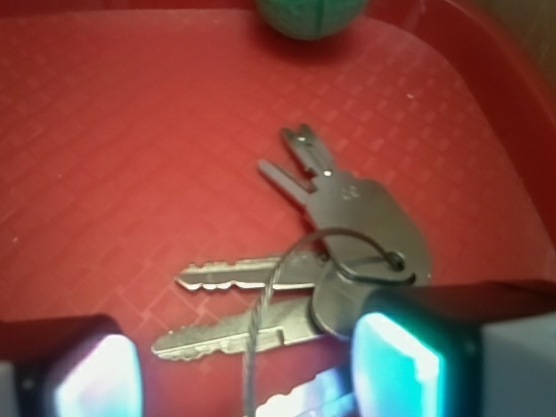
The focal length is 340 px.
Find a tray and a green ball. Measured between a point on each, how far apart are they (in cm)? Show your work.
Tray: at (116, 103), depth: about 9.6 cm
Green ball: at (304, 5), depth: about 9.8 cm
Gap across the image: about 6.4 cm
Depth gap = 9.8 - 9.6 = 0.2 cm
Total distance = sqrt(gap across the image^2 + depth gap^2) = sqrt(6.4^2 + 0.2^2) = 6.4 cm
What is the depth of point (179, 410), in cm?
6.8
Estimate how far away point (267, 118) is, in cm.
10.2
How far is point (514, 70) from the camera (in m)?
0.102
